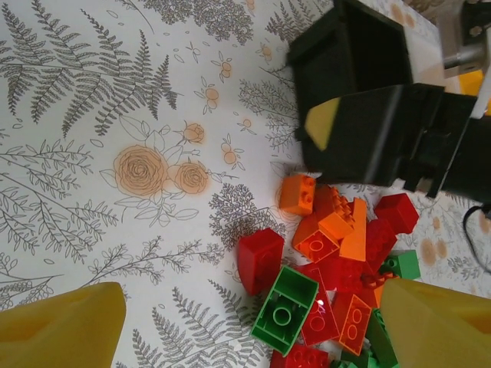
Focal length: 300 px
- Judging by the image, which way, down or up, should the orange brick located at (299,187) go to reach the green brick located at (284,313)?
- Down
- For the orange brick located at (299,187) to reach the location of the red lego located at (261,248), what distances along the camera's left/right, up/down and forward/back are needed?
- 0.038 metres left, 0.047 metres down and 0.050 metres back
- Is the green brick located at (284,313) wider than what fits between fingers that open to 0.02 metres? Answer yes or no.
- Yes
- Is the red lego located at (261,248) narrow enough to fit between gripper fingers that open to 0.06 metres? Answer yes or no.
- Yes
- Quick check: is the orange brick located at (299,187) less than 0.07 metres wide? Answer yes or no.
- Yes
